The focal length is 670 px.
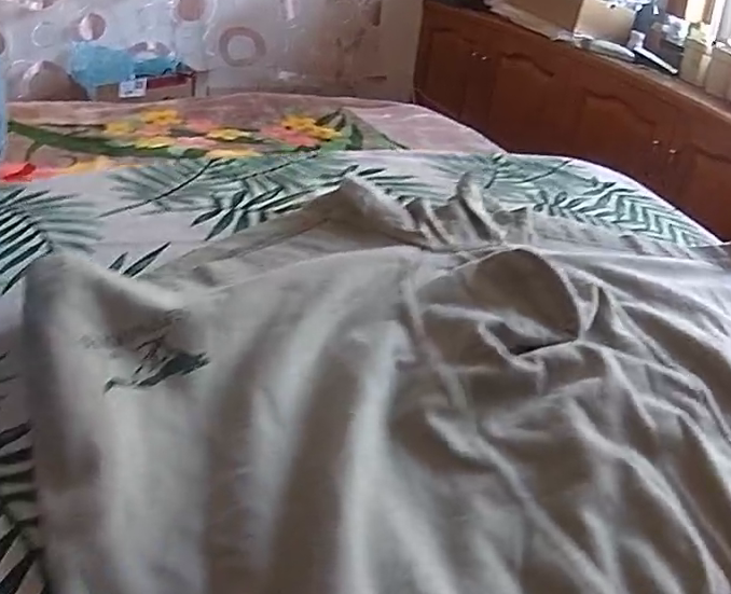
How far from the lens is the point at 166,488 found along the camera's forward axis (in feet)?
0.56

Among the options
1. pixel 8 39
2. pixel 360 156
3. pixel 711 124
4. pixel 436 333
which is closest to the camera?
pixel 436 333

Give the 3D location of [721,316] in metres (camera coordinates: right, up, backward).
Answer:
(0.191, 0.000, -0.323)

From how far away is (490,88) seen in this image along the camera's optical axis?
1.96m

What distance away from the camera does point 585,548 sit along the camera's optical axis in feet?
0.57

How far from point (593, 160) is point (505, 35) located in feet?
1.65

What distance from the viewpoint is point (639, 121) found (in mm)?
1503

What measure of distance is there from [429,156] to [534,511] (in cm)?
31.7

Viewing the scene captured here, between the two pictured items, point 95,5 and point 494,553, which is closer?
point 494,553

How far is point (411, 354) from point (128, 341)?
0.318ft

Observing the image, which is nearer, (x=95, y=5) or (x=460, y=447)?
(x=460, y=447)

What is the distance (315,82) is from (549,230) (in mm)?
1859

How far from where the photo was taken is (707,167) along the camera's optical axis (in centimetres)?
134.8

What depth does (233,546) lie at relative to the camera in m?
0.15

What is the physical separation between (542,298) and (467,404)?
0.08 meters

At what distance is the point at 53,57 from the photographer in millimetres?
1732

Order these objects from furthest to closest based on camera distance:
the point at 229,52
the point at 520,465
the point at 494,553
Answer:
the point at 229,52
the point at 520,465
the point at 494,553

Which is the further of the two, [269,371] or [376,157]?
[376,157]

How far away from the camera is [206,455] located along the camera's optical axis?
180mm

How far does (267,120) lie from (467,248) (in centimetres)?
106.9

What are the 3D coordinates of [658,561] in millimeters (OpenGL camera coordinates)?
(89, -72, -173)

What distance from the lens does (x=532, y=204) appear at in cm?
41.4

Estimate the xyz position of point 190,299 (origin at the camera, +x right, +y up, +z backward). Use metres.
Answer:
(-0.064, 0.000, -0.240)
